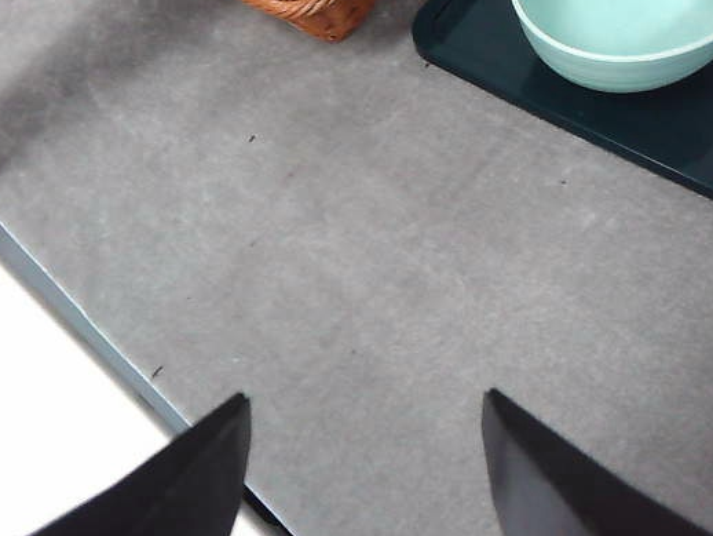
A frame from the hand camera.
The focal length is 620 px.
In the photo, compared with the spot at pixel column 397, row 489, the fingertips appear higher.
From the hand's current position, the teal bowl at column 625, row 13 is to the right.
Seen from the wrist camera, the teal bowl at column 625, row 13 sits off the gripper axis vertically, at 76 mm up.
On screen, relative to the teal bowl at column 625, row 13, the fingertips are lower.
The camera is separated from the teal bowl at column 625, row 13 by 358 mm.
